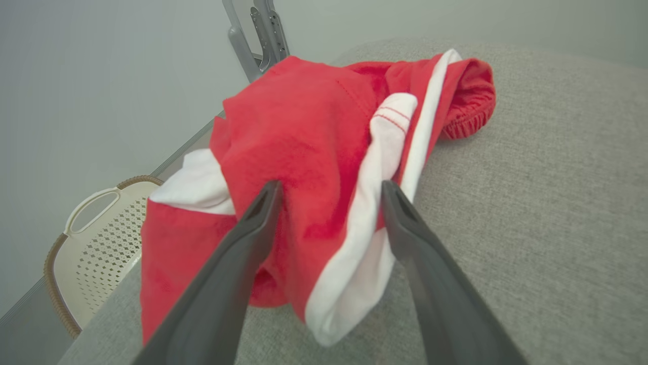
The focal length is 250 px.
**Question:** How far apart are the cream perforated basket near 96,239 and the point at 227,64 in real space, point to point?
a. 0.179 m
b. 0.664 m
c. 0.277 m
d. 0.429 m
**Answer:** d

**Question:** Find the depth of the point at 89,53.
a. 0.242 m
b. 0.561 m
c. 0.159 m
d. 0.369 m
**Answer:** d

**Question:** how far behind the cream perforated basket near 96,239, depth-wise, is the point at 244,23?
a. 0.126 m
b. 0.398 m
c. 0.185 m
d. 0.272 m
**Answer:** c

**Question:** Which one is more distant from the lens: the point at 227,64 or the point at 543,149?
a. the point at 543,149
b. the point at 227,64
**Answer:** b

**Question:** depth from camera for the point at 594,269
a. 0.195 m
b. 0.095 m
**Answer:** b

